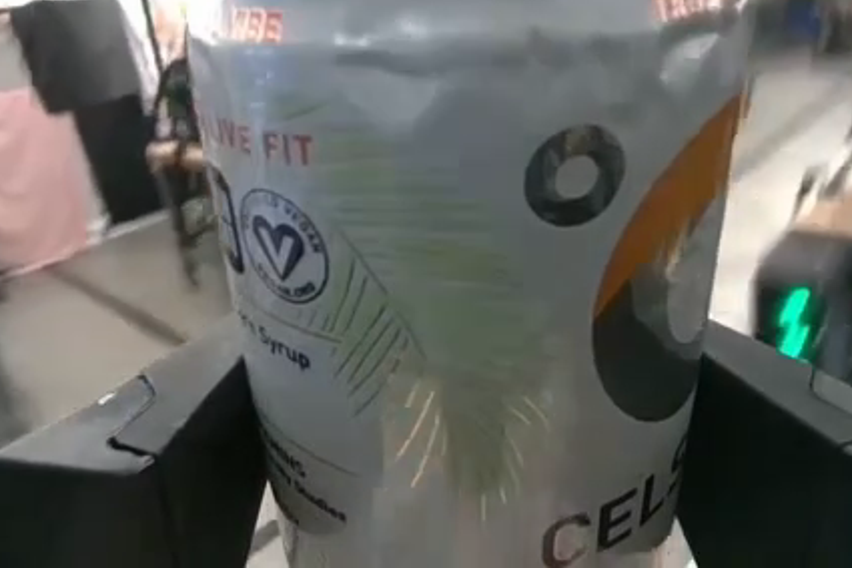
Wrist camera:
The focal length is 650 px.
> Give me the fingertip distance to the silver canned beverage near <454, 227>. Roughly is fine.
5 centimetres
